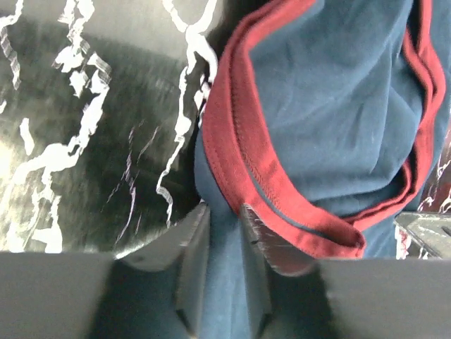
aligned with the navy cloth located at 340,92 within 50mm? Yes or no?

no

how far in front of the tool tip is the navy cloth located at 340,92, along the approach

6.7cm

